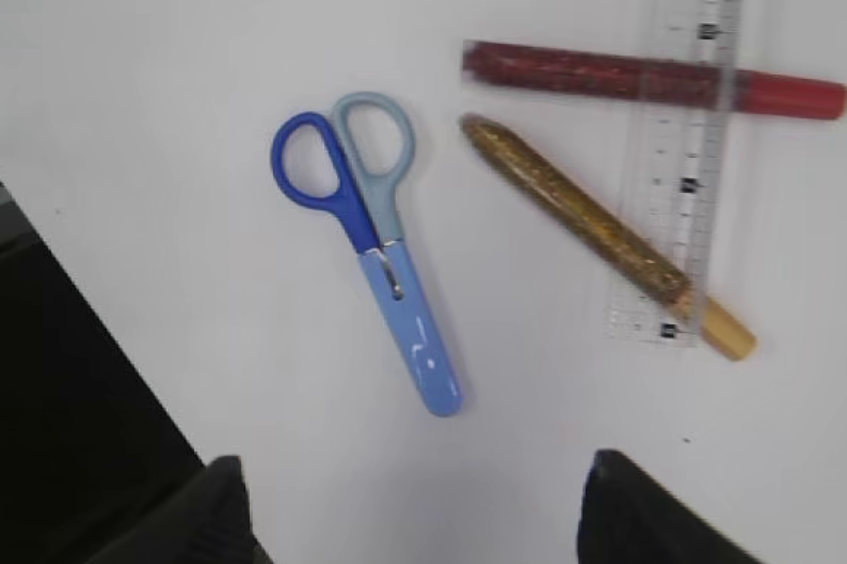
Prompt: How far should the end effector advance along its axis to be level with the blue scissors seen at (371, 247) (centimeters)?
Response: 15.2

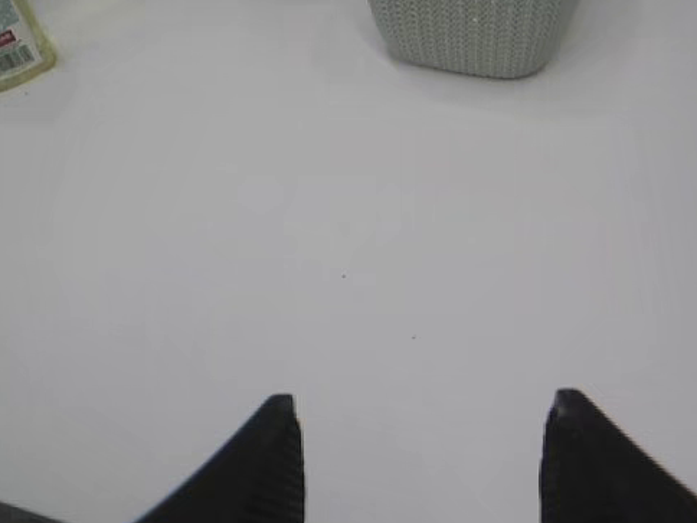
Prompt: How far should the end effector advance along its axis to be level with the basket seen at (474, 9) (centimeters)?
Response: 37.8

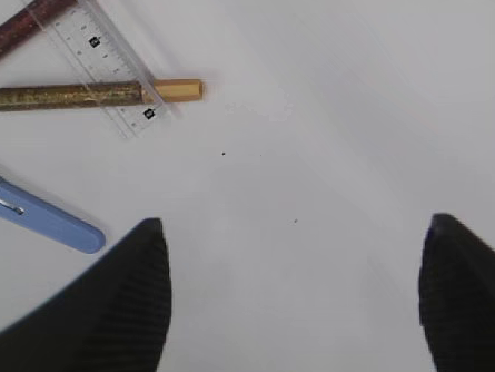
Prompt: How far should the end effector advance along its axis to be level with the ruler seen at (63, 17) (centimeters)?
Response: 21.4

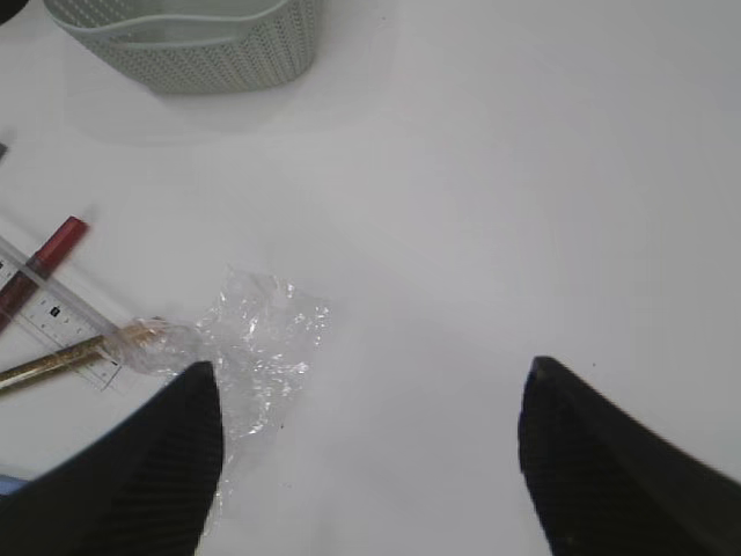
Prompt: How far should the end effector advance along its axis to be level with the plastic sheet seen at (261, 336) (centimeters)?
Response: 20.1

